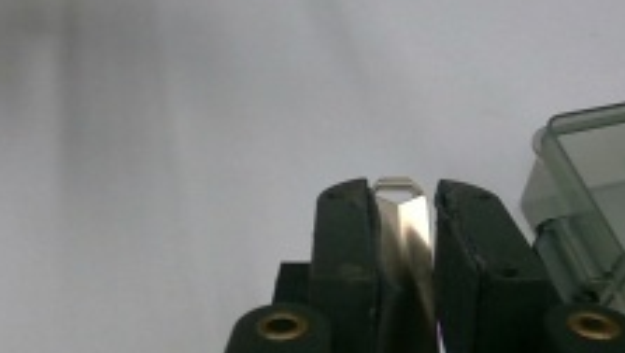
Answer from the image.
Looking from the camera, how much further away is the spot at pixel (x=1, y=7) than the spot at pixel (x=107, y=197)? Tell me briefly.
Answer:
Around 67 millimeters deeper.
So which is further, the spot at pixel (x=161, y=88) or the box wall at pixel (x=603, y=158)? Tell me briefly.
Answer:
The spot at pixel (x=161, y=88), by depth.
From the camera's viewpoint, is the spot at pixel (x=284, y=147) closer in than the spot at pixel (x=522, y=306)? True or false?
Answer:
False
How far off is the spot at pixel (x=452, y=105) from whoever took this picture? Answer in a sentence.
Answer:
The depth is 235 millimeters.
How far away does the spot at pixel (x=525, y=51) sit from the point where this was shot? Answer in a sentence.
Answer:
It's 253 millimeters away.
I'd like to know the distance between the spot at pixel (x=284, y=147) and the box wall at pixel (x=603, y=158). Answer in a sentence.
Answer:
I get 110 millimeters.
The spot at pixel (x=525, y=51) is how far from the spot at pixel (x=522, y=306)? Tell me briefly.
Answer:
Around 208 millimeters, point to point.
